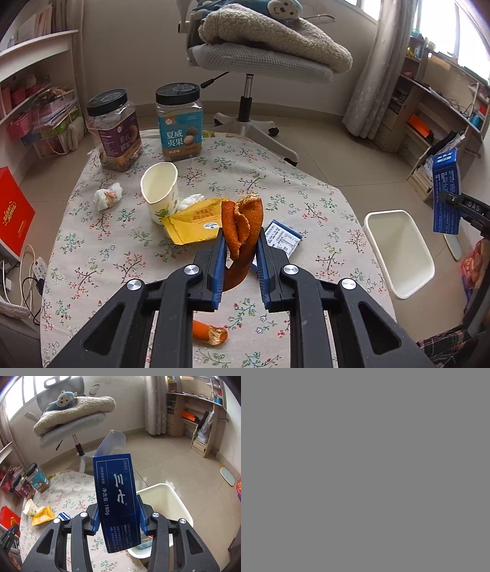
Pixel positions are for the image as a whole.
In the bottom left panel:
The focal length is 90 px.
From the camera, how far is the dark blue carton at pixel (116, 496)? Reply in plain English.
8.7cm from the camera.
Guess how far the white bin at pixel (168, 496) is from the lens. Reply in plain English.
Around 32.9cm.
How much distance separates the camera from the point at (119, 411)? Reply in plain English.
Roughly 106.8cm.
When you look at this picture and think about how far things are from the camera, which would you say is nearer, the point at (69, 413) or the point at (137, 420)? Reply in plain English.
The closer one is the point at (69, 413).
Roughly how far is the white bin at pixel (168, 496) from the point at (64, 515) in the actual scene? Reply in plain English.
Around 41.2cm, point to point.
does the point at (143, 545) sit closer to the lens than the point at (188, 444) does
Yes
